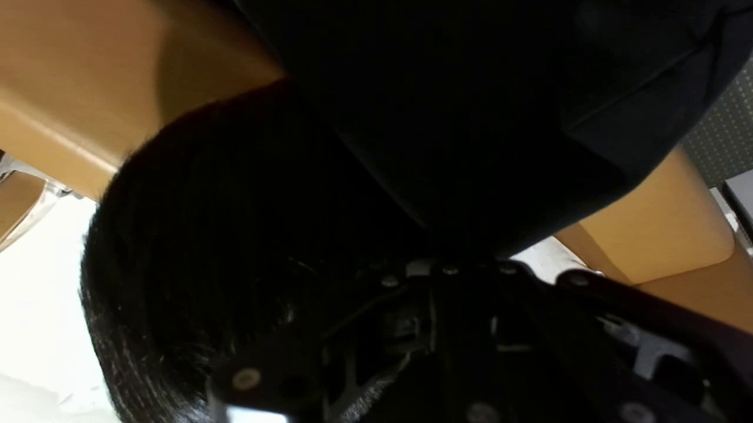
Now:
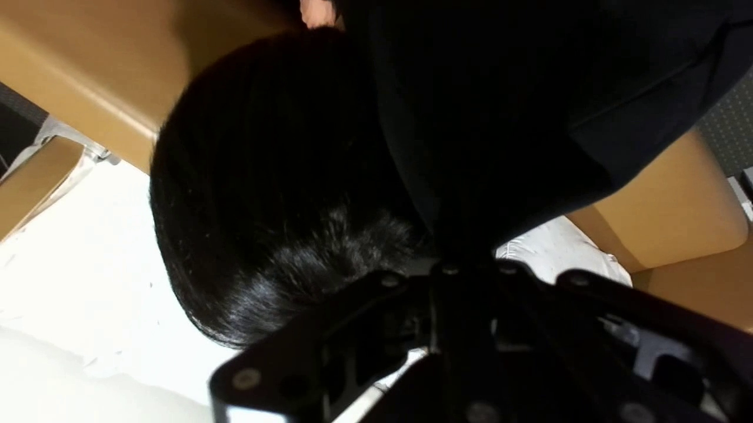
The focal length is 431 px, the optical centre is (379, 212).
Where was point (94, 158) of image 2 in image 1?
[57, 193]
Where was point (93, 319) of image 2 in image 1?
[66, 355]
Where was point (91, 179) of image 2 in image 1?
[53, 215]
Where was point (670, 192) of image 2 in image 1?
[656, 208]
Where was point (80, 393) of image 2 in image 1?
out of view
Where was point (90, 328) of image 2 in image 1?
[63, 364]
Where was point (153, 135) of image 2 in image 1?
[116, 171]
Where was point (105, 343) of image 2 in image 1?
[79, 379]
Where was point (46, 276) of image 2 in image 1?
[13, 313]
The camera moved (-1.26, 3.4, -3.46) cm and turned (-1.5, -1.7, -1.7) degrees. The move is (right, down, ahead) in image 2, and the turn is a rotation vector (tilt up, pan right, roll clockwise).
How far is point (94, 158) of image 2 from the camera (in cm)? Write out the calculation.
In image 1: (57, 193)
Lens distortion: small
With the camera's turn undone = (57, 193) rotated by (1.5, 1.7, 1.7) degrees = (77, 173)
Shift in x = 77 − 94 = -17 px
Pixels from centre = 77 − 379 = -302 px
Depth = (focal length × move right − pixels from centre × move ahead) ÷ shift = (431 × (-1.26) − (-302) × (-3.46)) ÷ (-17) = (-543.06 − 1044.92) ÷ (-17) = -1587.98 ÷ (-17) = 93.4 cm
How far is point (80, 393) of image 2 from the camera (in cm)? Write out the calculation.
In image 1: out of view, so can't triangulate
Estimated depth ≈ 192.6 cm
